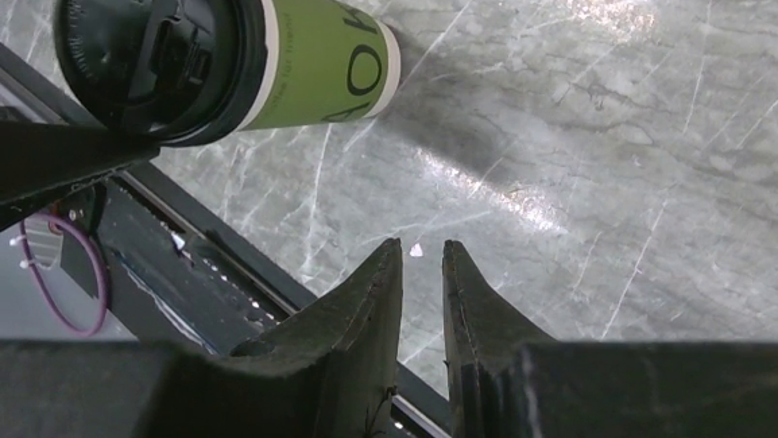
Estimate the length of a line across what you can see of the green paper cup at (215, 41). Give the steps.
Actual span ≈ 15.9 cm
Edges: (57, 52), (388, 30)
Span in the image = √((388 - 57)² + (52 - 30)²) = 332 px
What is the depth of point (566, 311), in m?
0.278
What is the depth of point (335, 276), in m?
0.357
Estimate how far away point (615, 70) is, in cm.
25.5
